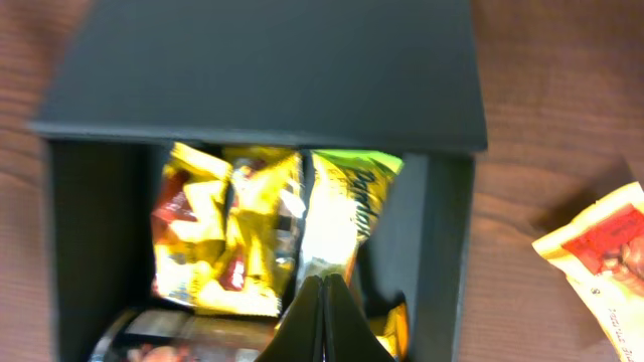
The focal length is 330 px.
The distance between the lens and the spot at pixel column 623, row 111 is 20.3 cm.
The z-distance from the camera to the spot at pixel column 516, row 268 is 21.7 cm.
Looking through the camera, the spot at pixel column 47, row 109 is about 14.8 cm away.
